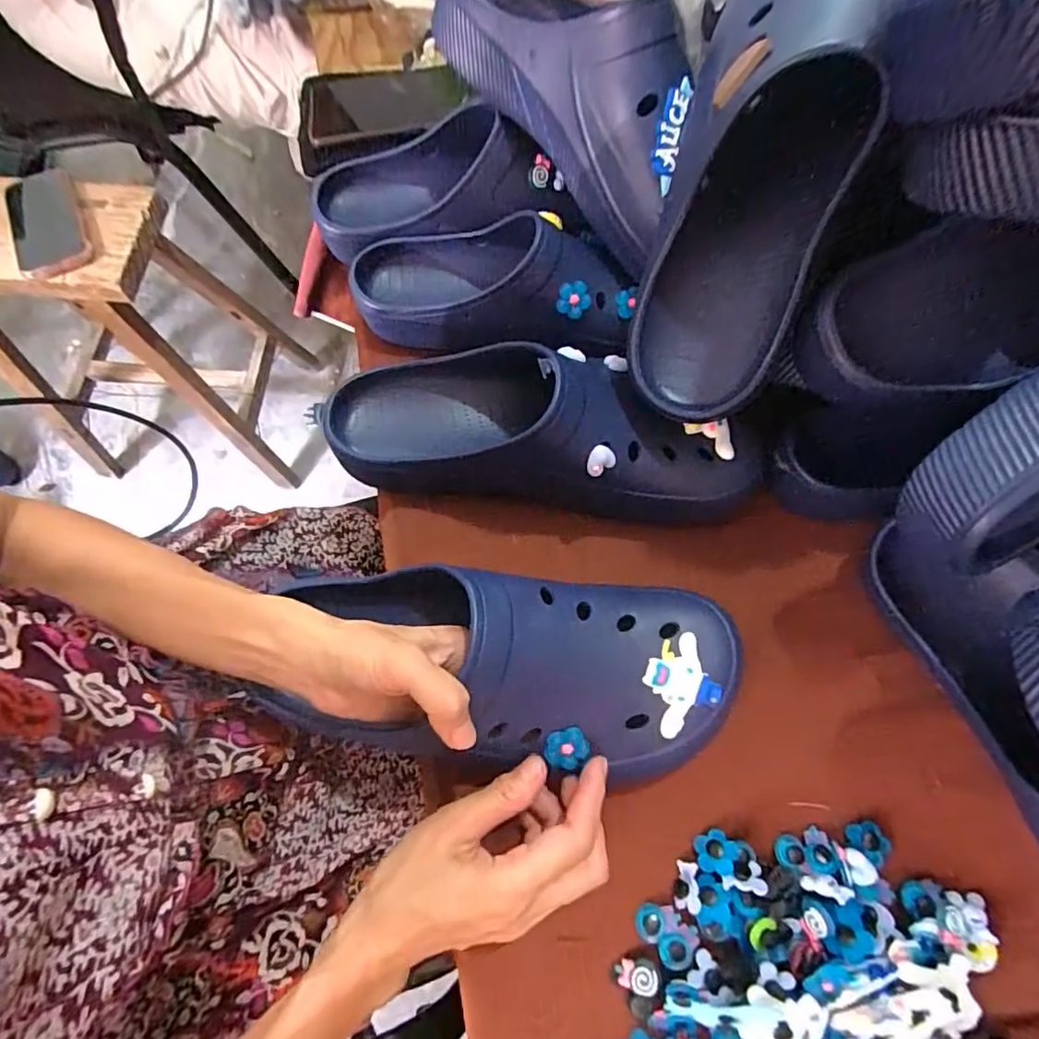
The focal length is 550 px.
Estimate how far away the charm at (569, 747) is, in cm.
30.9
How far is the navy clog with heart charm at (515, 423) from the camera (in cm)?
38.3
